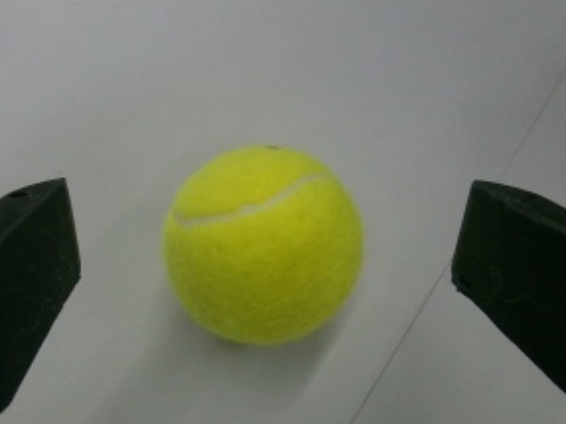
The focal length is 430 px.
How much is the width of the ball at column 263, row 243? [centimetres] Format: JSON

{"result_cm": 6.1}

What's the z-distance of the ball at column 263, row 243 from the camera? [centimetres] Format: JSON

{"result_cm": 11.8}

